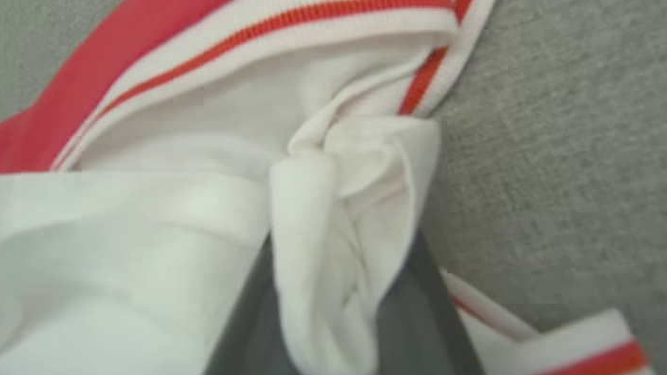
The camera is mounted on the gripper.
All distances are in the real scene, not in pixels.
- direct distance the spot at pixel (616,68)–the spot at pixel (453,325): 5.3 centimeters
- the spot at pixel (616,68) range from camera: 8.0 centimeters
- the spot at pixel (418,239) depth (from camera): 7.7 centimeters
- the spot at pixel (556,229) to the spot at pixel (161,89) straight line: 8.0 centimeters
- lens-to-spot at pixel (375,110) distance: 9.0 centimeters
